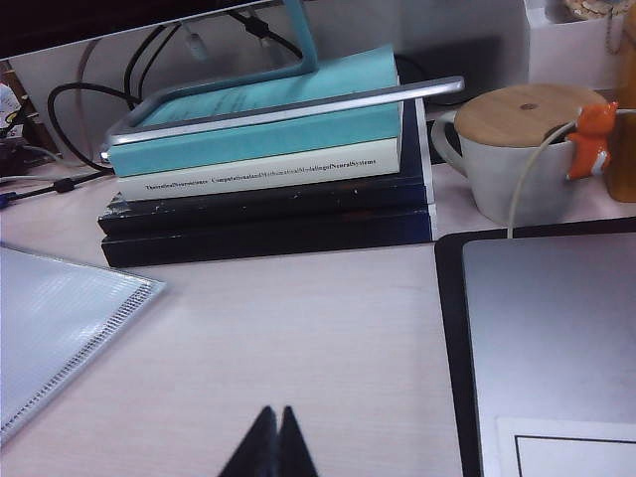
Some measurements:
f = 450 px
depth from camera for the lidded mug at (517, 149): about 299 millimetres
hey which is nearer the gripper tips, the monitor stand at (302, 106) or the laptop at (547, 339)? the laptop
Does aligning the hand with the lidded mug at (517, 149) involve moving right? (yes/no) yes
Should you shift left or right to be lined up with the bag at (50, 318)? left
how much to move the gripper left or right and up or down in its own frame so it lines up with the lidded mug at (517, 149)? right: 132 millimetres and down: 25 millimetres
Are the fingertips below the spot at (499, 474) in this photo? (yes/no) no
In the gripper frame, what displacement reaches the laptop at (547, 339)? right: 119 millimetres, down: 82 millimetres and forward: 108 millimetres
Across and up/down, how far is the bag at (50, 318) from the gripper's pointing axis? left: 218 millimetres and down: 168 millimetres
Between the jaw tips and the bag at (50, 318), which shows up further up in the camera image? the bag at (50, 318)
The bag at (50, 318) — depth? about 369 millimetres
